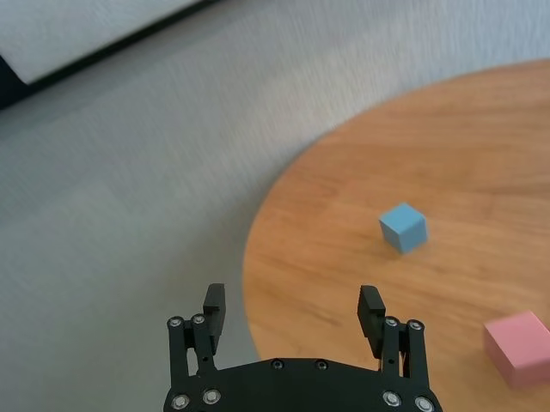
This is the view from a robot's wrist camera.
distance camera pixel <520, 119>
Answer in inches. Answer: 16.0 inches.
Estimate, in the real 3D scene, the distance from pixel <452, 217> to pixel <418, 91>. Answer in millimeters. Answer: 305 millimeters.
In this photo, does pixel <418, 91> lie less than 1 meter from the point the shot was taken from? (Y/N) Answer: Y.
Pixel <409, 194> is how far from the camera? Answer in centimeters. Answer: 38.2 centimeters.
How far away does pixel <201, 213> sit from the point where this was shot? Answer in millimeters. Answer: 548 millimeters.
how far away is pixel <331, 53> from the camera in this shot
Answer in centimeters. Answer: 50.8 centimeters.
